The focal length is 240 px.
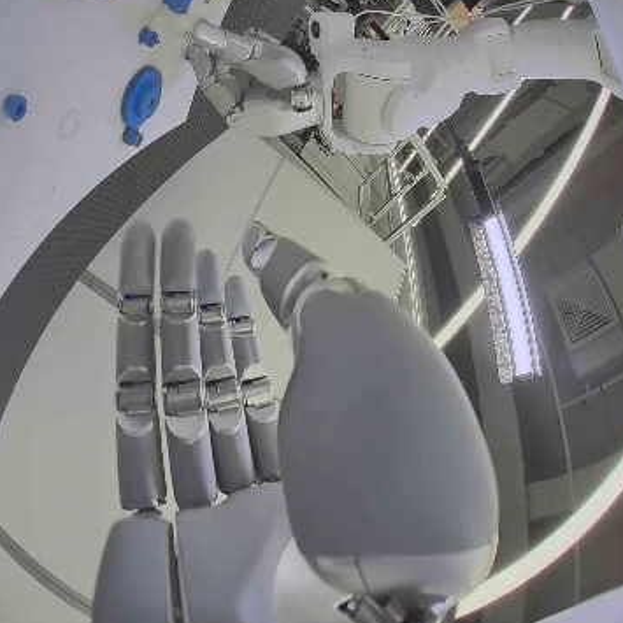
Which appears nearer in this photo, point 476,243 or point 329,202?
point 476,243

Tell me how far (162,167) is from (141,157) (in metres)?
0.102

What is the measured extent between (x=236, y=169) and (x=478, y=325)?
239.1cm

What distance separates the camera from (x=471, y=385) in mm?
2016

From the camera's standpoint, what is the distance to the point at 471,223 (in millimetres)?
574

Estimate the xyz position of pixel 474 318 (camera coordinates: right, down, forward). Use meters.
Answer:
(1.668, 0.023, 2.110)

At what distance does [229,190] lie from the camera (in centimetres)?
116.1

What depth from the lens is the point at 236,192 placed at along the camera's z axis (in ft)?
3.875

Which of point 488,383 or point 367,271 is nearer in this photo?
point 367,271

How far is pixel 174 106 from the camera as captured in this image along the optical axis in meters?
0.283

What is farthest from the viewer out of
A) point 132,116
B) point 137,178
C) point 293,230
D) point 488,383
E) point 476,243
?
point 488,383

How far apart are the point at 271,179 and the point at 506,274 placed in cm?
117.2

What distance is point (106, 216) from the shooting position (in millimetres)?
263

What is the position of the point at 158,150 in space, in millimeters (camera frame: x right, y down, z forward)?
(-255, -229, 323)

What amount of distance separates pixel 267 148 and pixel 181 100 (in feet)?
3.543

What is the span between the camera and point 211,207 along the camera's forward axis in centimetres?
111.6

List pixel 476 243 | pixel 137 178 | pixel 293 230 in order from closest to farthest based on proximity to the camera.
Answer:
pixel 137 178 → pixel 476 243 → pixel 293 230

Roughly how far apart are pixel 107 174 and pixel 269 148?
1207 mm

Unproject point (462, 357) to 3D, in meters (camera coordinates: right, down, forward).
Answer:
(1.573, 0.346, 2.169)

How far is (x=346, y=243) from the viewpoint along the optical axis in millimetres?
1363

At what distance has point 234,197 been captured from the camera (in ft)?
3.862

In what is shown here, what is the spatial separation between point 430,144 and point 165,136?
4.075 m

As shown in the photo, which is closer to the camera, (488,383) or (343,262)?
(343,262)
